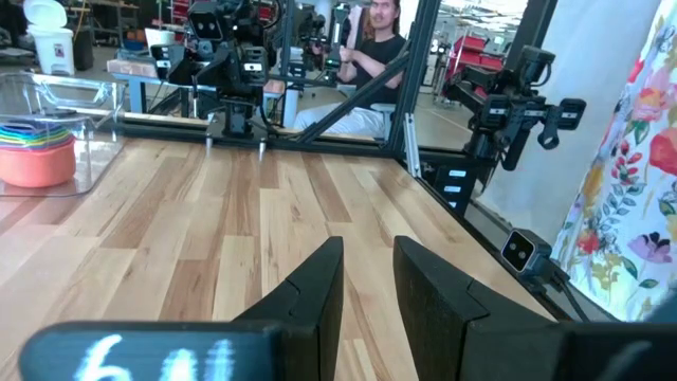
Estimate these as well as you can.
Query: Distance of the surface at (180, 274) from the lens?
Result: Around 34.7 centimetres
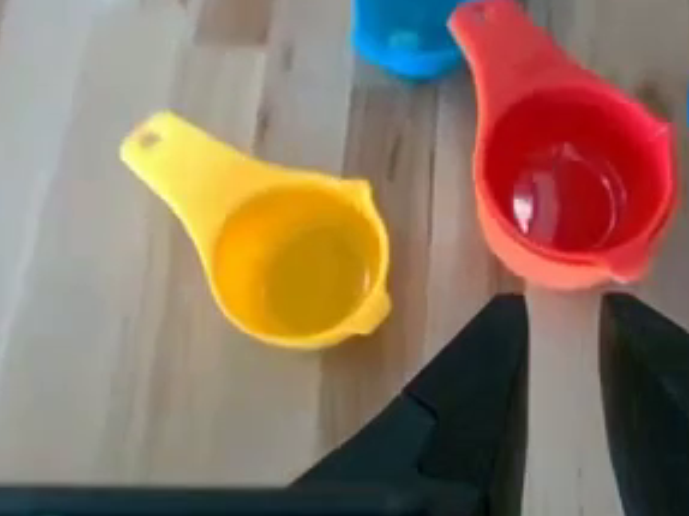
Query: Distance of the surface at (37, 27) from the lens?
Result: Around 42.3 centimetres
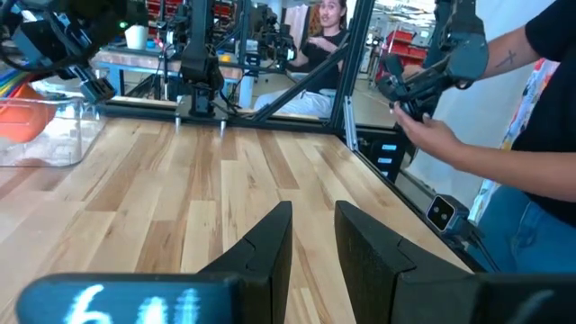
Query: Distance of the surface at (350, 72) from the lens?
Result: Around 76.0 centimetres
